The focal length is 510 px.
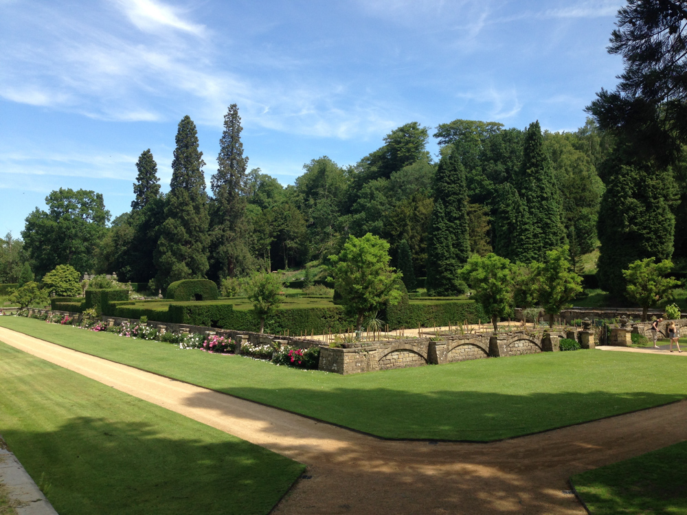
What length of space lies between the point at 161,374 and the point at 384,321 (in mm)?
13793

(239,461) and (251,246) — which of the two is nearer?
(239,461)

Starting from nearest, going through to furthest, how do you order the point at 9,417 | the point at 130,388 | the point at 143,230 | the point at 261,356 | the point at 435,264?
the point at 9,417 < the point at 130,388 < the point at 261,356 < the point at 435,264 < the point at 143,230

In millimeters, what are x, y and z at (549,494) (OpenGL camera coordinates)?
(2662, -3061, -6566)

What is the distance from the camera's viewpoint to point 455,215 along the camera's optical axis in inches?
1902

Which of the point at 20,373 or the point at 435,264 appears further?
the point at 435,264

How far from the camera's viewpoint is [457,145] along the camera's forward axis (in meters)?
71.7

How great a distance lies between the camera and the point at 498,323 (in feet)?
109

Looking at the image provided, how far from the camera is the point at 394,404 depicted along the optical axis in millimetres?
11812

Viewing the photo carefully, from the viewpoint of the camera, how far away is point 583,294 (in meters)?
43.3

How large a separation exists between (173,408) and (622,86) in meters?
11.2

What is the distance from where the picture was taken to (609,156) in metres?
41.0

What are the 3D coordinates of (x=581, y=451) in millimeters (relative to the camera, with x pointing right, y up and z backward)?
(3905, -3184, -8328)

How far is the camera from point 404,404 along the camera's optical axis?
38.5 feet

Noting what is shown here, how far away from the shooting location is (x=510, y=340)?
68.6 ft

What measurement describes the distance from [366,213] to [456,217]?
2078 cm

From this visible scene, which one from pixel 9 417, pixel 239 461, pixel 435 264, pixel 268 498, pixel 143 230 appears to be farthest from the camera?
pixel 143 230

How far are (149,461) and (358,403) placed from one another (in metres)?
5.28

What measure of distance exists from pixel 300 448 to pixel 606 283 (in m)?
37.0

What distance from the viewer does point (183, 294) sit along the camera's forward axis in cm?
3278

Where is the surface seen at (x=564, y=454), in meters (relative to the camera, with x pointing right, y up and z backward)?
(3.55, -3.18, -8.16)

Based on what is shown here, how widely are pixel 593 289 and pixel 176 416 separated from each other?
43.0m

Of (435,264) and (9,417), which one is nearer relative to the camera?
(9,417)
